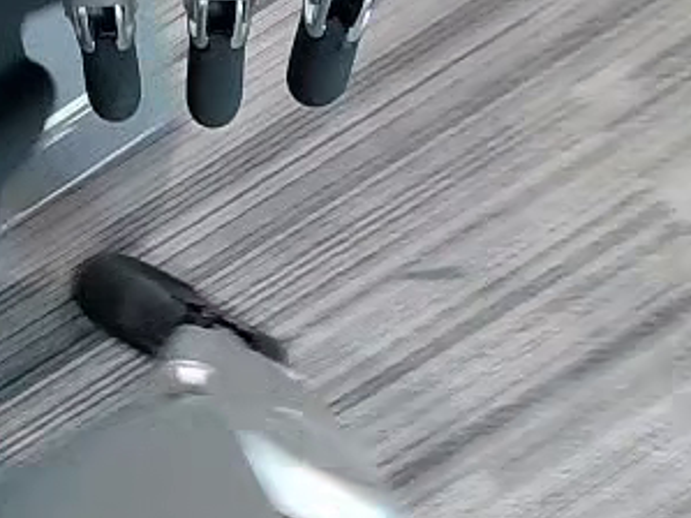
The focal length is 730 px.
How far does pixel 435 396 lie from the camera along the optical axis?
56.9cm

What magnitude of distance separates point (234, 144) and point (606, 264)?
0.287m

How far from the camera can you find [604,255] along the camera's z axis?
1.978ft

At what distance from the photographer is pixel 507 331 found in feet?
1.917

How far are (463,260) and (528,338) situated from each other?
7.3 centimetres

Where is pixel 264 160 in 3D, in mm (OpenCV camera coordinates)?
(-63, -77, 575)

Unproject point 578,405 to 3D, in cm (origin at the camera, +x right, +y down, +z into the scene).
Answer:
(16.1, 10.6, 58.5)

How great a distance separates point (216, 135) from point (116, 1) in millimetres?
434

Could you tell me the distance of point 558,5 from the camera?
628mm

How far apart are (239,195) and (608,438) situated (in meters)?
0.318

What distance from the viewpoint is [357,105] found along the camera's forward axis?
0.593 m

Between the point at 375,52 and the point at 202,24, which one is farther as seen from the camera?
the point at 375,52

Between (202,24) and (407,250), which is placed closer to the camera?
(202,24)

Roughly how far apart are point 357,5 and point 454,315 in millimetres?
441

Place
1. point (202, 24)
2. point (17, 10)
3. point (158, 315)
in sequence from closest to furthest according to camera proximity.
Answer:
1. point (17, 10)
2. point (202, 24)
3. point (158, 315)

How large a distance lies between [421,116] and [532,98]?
0.083 meters

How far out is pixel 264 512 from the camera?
20.7 cm

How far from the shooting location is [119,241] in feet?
1.802

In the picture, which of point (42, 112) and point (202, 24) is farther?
point (202, 24)

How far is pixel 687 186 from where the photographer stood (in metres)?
0.620

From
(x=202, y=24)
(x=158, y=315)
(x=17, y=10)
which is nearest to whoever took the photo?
(x=17, y=10)

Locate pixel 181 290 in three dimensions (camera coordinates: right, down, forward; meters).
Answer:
(-0.118, 0.022, 0.521)

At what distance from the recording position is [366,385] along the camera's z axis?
1.840ft
